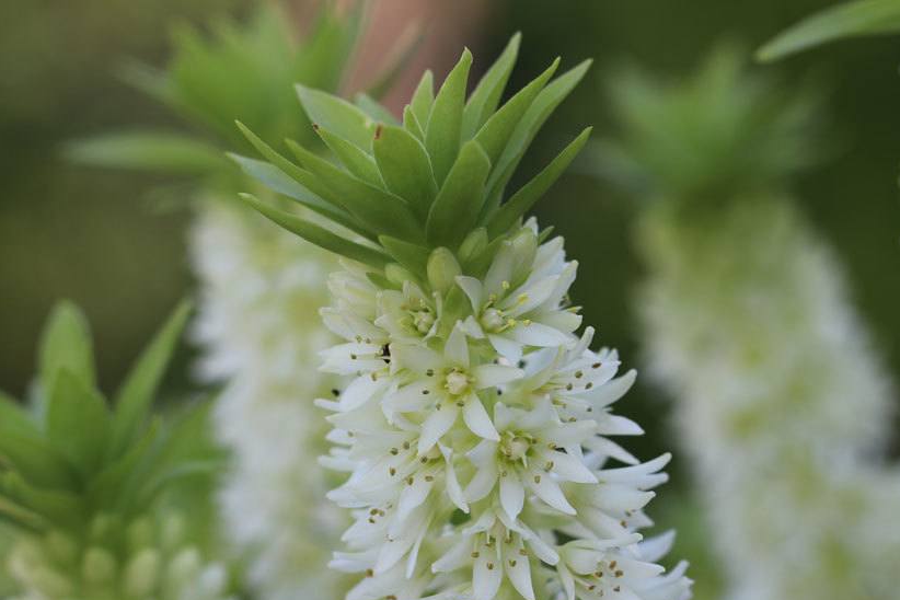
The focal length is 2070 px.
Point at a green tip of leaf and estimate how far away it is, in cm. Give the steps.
Position in the image: (145, 382)
Endpoints: (110, 454), (185, 300)
Size in the image = √((185 - 110)² + (454 - 300)²) = 171 px
Real size ≈ 4.2 cm
Distance = focal length · real size / size in the image = 2070 · 4.2 / 171 = 50.8 cm
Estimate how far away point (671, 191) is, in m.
0.718
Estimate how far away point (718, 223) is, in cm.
72.5
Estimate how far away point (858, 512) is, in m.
0.730
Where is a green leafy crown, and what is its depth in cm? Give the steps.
Position in the image: (415, 166)
Endpoints: (257, 209), (589, 130)
Size in the image = √((589 - 257)² + (209 - 130)²) = 341 px
Real size ≈ 7.1 cm
Distance = focal length · real size / size in the image = 2070 · 7.1 / 341 = 43.1 cm
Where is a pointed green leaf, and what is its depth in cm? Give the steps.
Position in the image: (147, 152)
Endpoints: (66, 148), (220, 157)
Size in the image = √((220 - 66)² + (157 - 148)²) = 154 px
Real size ≈ 4.8 cm
Distance = focal length · real size / size in the image = 2070 · 4.8 / 154 = 64.5 cm
